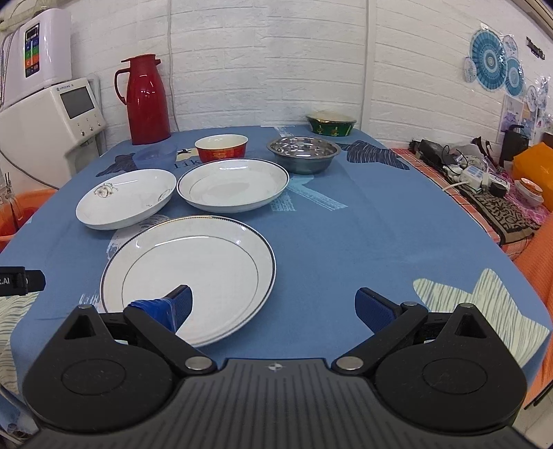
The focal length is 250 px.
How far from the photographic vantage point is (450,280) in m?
0.256

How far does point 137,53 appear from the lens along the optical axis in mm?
646

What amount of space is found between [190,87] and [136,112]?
0.682 ft

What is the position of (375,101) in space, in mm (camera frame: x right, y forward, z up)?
(373, 838, 467)

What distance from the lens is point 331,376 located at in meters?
0.051

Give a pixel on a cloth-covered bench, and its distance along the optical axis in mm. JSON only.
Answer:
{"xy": [346, 235], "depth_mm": 332}

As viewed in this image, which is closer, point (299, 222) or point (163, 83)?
point (299, 222)

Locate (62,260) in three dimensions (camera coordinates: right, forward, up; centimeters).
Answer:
(-30.7, 27.2, -4.9)

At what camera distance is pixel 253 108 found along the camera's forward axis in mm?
826

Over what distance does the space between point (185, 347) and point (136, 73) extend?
0.858m

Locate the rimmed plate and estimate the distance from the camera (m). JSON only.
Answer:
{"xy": [194, 273], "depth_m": 0.262}

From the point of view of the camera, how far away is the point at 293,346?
202mm

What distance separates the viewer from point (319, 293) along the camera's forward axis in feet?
0.826

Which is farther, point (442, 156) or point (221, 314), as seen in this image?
point (442, 156)

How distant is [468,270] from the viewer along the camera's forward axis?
267 millimetres

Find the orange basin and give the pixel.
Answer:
(36, 199)

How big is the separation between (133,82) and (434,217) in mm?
873

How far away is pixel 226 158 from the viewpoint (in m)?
0.473

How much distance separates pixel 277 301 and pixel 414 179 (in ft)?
1.398

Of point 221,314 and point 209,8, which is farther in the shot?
point 209,8

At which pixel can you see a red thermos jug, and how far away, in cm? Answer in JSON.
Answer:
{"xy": [147, 100], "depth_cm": 66.4}
